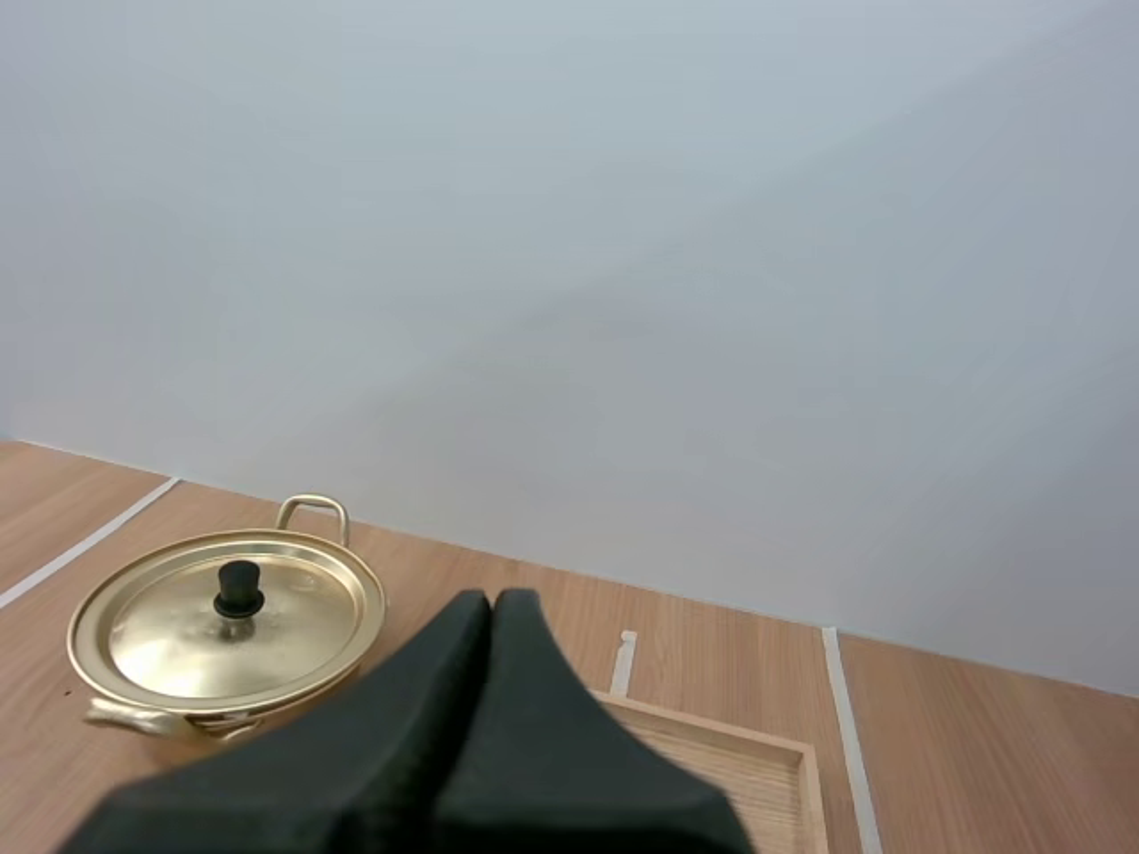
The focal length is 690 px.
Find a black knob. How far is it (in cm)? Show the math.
Pixel: (239, 600)
Endpoints: (239, 561), (239, 618)
Span in pixels = 618 - 561 = 57 px
Physical span ≈ 3.5 cm
Distance from the camera = focal length · physical span / span in pixels = 690 · 3.5 / 57 = 42.4 cm
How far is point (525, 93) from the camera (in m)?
0.447
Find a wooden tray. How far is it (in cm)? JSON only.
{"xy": [769, 774], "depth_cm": 43.0}
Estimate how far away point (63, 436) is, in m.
0.662
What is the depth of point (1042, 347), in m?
0.451
